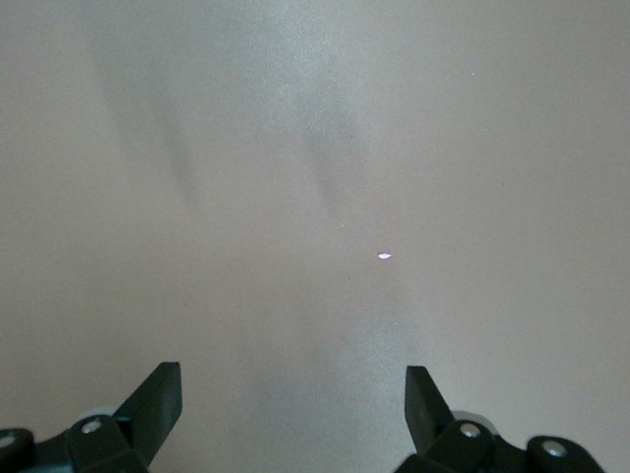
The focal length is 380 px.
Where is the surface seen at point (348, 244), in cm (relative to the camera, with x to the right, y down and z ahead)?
(2.2, 0.3, 27.6)

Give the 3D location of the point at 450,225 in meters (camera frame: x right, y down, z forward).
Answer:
(0.095, -0.011, 0.273)

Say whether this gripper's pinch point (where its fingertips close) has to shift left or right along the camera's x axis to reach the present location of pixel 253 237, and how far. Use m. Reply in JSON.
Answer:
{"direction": "left", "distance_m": 0.036}

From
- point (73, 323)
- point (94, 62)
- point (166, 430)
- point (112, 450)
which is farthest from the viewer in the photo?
point (73, 323)

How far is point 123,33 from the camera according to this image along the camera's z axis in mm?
256

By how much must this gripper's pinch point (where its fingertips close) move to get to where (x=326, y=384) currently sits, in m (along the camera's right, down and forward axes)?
(0.017, 0.048, 0.126)

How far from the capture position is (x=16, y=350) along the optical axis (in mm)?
288

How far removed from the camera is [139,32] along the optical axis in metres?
0.256

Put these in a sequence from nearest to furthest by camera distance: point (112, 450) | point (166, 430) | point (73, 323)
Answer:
point (112, 450), point (166, 430), point (73, 323)

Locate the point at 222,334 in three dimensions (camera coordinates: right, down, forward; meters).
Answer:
(-0.071, 0.070, 0.285)

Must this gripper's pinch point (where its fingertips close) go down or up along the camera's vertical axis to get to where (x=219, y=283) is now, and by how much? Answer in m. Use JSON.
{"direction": "up", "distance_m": 0.031}

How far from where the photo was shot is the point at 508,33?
0.255m

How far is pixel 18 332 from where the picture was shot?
28.6 centimetres

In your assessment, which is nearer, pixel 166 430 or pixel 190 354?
pixel 166 430

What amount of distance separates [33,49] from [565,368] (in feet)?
1.459

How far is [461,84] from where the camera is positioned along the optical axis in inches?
10.23

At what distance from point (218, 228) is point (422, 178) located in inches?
5.90

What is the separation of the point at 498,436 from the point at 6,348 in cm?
34.1

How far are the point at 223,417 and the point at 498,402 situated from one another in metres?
0.212

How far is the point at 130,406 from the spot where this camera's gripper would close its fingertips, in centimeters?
6.9

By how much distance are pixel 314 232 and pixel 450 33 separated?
163mm

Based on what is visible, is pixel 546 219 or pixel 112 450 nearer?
pixel 112 450

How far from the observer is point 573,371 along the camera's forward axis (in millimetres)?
288

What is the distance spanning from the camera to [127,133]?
0.870 ft

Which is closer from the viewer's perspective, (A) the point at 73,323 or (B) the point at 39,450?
(B) the point at 39,450

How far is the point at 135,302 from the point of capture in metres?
0.282
